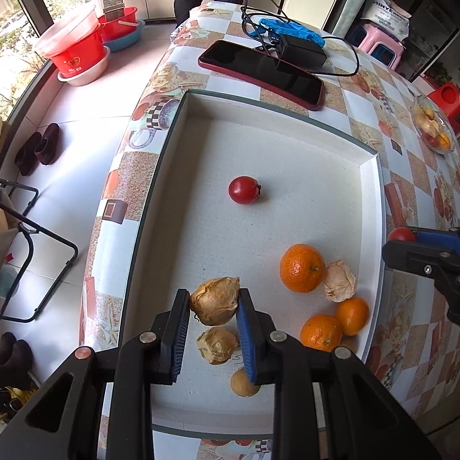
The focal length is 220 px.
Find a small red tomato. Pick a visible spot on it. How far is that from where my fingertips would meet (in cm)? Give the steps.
Where the fingertips would meet: pixel (211, 297), depth ≈ 13.1 cm
Small red tomato: pixel (243, 189), depth ≈ 16.1 cm
Ahead = object depth - fingertip depth = 16.1 - 13.1 = 3.0 cm
Right of the fingertips ≈ 2.4 cm
Down from the fingertips ≈ -7.4 cm
Distance = sqrt(ahead^2 + right^2 + down^2) = sqrt(3.0^2 + 2.4^2 + (-7.4)^2) = 8.3 cm
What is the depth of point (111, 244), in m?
0.170
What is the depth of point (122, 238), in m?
0.170
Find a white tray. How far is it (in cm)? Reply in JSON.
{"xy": [320, 179], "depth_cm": 19.0}
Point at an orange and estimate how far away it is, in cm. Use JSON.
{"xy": [302, 265], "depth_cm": 14.5}
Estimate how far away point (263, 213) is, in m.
0.180
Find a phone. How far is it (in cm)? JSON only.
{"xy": [257, 67], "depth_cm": 20.5}
